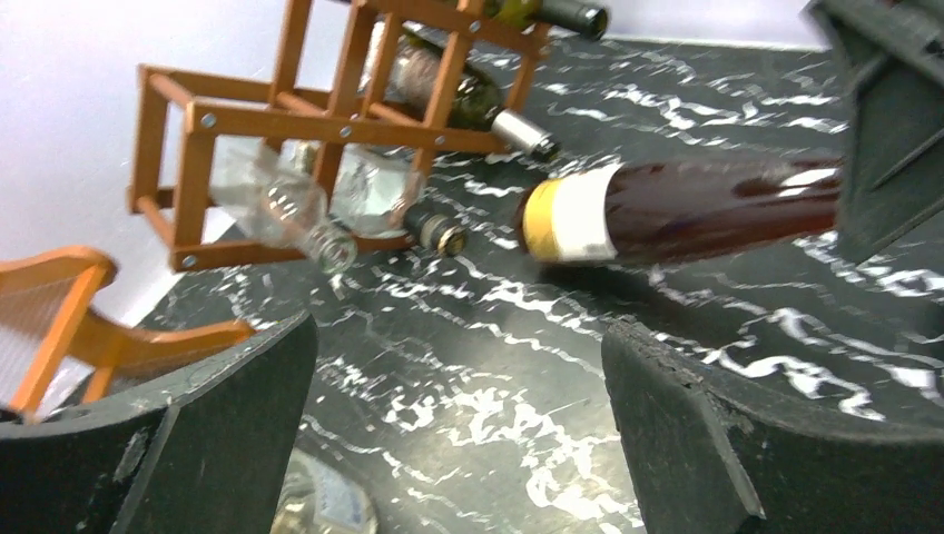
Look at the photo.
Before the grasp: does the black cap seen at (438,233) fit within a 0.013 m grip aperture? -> no
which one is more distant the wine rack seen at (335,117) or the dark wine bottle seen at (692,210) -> the wine rack
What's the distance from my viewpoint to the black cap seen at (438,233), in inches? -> ~15.2 in
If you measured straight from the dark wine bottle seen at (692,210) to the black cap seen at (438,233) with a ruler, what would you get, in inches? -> ~7.4 in
